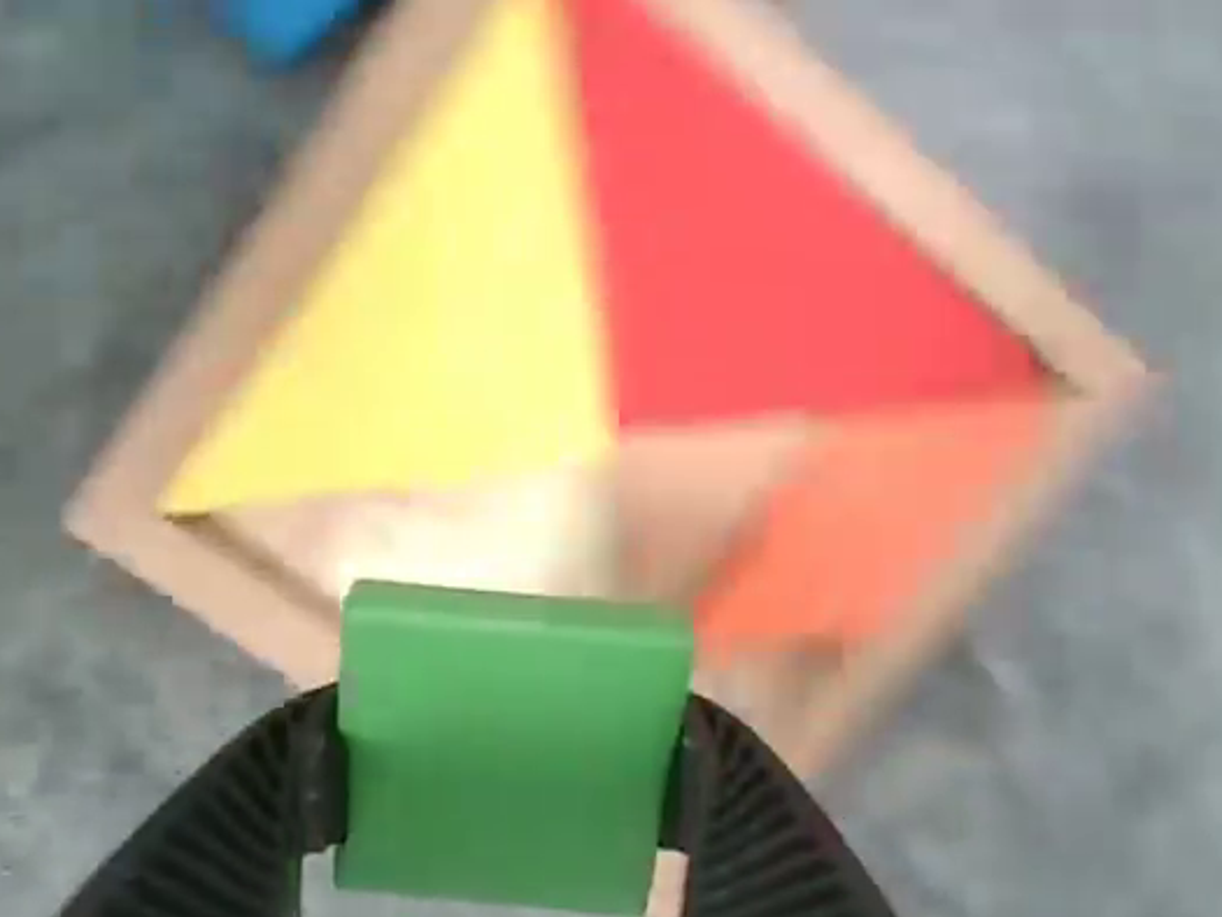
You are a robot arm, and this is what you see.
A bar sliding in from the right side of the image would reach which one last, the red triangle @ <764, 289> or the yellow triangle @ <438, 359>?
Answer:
the yellow triangle
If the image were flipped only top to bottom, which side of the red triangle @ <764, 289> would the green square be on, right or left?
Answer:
left
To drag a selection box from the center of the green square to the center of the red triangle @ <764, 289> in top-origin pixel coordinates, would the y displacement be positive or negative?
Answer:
negative
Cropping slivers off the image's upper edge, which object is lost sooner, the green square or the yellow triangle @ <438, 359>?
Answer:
the yellow triangle
